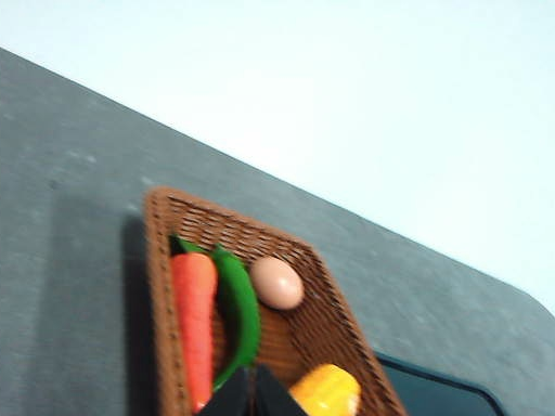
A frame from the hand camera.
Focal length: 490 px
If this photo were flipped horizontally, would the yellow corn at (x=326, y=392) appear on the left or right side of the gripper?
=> left
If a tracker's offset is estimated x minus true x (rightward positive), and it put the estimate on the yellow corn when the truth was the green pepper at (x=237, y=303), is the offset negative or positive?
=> positive
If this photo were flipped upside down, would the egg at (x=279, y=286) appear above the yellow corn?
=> no
